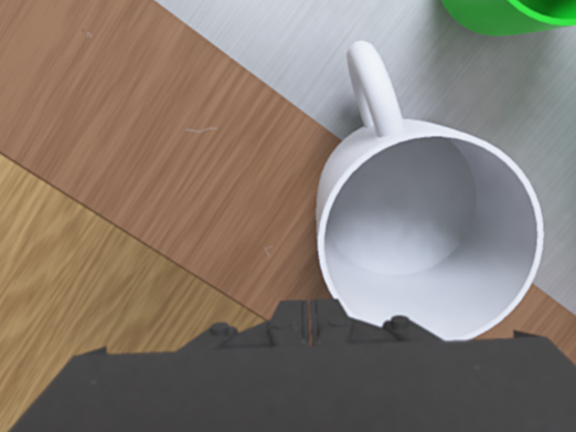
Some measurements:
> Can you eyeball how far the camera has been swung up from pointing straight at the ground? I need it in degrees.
15°
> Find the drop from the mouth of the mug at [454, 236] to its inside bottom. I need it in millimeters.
60 mm
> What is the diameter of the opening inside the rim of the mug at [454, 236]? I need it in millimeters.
73 mm
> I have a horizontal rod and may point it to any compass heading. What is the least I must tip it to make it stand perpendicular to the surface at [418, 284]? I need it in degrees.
2°
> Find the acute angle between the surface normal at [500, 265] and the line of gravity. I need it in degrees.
90°
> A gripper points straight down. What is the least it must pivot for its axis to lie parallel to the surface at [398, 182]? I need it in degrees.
90°
